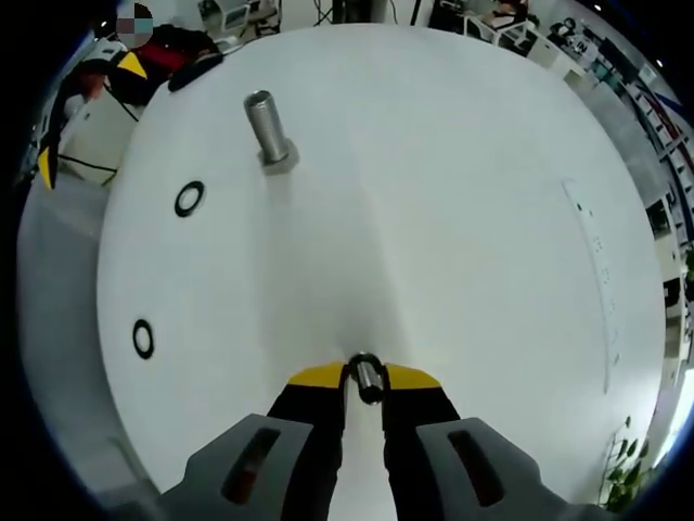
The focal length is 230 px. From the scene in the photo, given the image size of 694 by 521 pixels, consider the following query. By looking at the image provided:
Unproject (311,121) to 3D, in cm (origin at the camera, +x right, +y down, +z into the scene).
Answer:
(-4.0, -13.3, 17.9)

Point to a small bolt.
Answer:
(367,377)

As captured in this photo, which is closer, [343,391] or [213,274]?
[343,391]

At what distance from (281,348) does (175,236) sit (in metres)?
0.131

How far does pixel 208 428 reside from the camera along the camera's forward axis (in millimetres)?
113

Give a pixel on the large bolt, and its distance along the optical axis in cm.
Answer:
(266, 128), 12.2 cm

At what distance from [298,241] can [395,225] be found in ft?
0.218

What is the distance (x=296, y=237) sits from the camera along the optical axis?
5.92 inches

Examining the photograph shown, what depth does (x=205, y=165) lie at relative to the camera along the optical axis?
0.165 meters

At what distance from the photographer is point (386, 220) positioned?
0.155 meters

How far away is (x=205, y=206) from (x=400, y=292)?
165 mm

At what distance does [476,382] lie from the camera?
12.9 cm

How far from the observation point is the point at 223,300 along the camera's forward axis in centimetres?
13.8

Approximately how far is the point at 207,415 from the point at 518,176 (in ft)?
1.122

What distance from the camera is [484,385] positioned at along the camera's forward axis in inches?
5.06

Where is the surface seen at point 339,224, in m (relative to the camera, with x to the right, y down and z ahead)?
(-0.010, -0.028, 0.154)

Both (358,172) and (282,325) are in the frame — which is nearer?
(282,325)

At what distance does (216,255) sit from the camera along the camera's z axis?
146 mm
